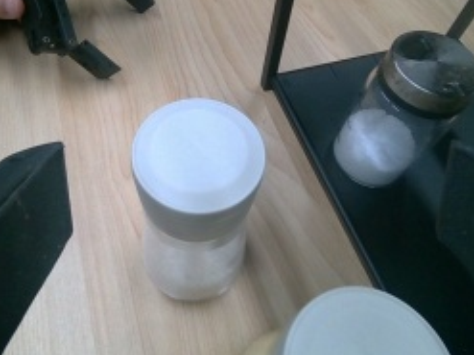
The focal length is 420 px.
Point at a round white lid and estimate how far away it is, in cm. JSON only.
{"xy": [355, 323], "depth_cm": 13.6}
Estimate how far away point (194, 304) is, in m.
0.263
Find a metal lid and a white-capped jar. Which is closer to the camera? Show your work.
Metal lid: at (428, 68), depth: about 23.4 cm
White-capped jar: at (196, 152), depth: about 17.1 cm
Depths: 17.1 < 23.4
Closer to the camera: white-capped jar
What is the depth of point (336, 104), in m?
0.349
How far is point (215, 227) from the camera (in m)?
0.171
